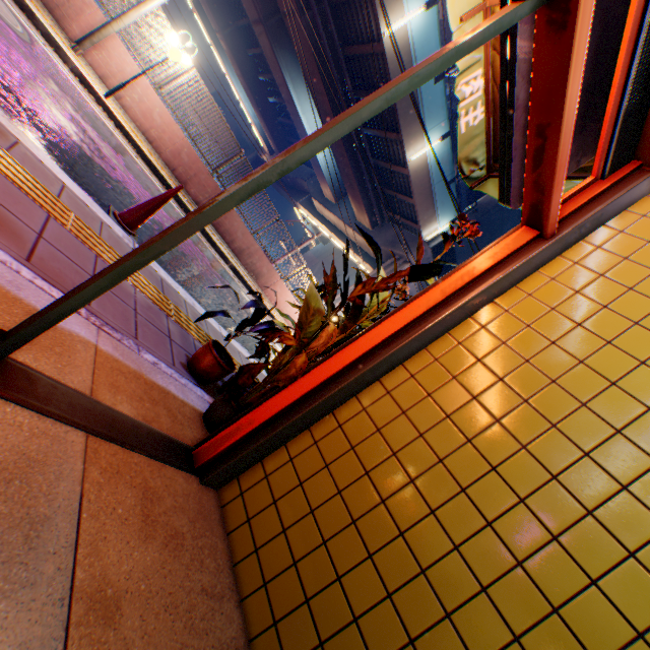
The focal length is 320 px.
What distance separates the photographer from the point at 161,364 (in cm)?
221

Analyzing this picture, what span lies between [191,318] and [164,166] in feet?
27.9

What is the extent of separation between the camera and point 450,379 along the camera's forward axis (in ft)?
5.83

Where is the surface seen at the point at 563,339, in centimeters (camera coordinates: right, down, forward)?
(123, 8, 168)

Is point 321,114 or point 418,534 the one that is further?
point 321,114

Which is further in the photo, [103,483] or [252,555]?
[252,555]

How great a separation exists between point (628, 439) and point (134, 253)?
6.68 ft

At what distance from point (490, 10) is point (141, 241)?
4.12 metres

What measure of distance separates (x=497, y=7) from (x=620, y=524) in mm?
3047

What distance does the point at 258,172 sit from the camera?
111 centimetres

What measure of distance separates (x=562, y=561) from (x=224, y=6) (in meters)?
35.0

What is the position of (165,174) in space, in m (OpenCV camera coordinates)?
(-4.26, -4.02, 8.66)

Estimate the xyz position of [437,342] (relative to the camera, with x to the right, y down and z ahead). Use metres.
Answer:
(0.67, 0.11, 1.94)

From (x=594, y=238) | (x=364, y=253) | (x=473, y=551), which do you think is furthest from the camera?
(x=364, y=253)

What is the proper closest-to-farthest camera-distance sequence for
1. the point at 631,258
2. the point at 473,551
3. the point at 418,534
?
the point at 473,551 < the point at 418,534 < the point at 631,258

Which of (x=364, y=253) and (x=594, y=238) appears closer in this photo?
(x=594, y=238)

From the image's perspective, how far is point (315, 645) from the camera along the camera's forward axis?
4.34ft

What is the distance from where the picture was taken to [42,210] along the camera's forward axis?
203cm

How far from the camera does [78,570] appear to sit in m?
0.98

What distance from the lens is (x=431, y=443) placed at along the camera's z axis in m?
1.62

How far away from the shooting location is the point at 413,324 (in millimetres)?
1890

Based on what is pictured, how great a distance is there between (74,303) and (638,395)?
225cm

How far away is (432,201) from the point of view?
1803cm
